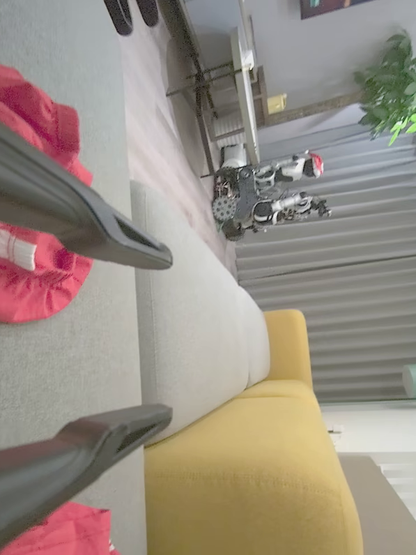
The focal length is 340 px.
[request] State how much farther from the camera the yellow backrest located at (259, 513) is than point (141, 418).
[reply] 0.41 meters
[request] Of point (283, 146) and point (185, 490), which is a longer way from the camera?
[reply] point (283, 146)
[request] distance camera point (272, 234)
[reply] 3.99 meters
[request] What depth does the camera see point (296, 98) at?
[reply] 3.59 meters
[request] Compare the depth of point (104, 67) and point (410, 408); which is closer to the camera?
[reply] point (104, 67)
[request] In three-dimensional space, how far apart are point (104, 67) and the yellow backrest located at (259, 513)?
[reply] 0.72 meters
